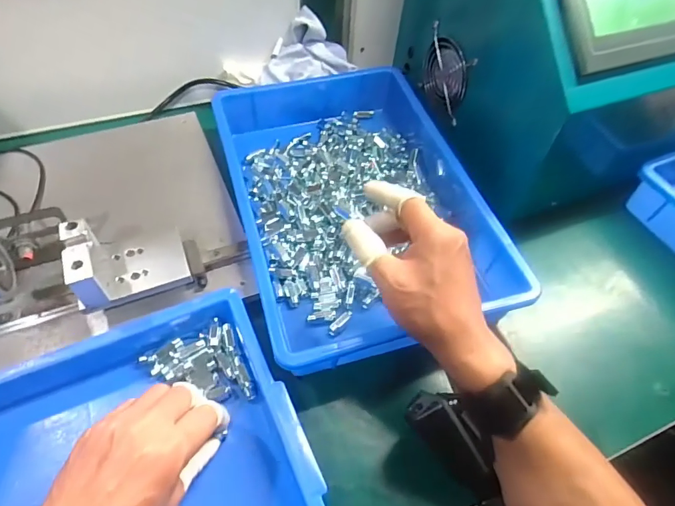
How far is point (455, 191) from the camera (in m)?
0.458
